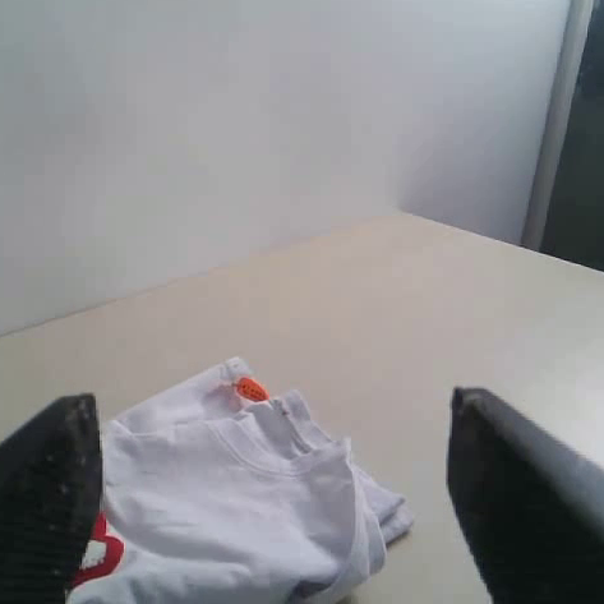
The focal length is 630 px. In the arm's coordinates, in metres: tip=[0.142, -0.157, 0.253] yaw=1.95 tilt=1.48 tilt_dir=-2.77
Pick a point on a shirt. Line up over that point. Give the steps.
Shirt: pixel (245, 515)
Where the gripper would land: below the image
Offset right in the image ≈ -0.001 m
Offset up in the image ≈ 0.233 m
Image right, in the arm's axes = (cos(yaw), sin(yaw)) = (cos(1.95), sin(1.95)) = (-0.370, 0.929)
Image up, in the arm's axes = (-sin(yaw), cos(yaw)) = (-0.929, -0.370)
Move = offset right × image right + offset up × image up = -0.001 × (-0.370, 0.929) + 0.233 × (-0.929, -0.370) = (-0.216, -0.087) m
New position = tip + move = (0.142, -0.157) + (-0.216, -0.087) = (-0.074, -0.244) m
Distance to move = √((-0.216)² + (-0.087)²) = 0.233 m
Lined up to begin with (within 0.02 m)? 0.233 ≥ 0.02, so no
